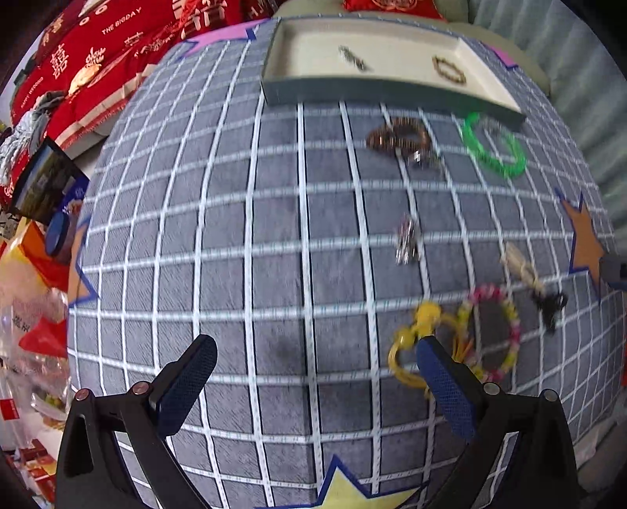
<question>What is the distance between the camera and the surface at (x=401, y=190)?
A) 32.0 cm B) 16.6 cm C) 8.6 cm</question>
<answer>B</answer>
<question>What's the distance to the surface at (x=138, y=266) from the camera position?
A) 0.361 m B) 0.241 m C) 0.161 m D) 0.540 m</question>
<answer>C</answer>
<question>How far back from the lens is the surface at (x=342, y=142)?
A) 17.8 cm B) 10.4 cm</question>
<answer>A</answer>
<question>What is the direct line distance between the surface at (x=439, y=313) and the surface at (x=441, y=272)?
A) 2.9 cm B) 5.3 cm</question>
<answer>A</answer>
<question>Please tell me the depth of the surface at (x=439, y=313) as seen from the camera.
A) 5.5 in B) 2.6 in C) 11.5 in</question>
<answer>A</answer>
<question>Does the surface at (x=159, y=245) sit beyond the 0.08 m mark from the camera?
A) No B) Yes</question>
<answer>B</answer>
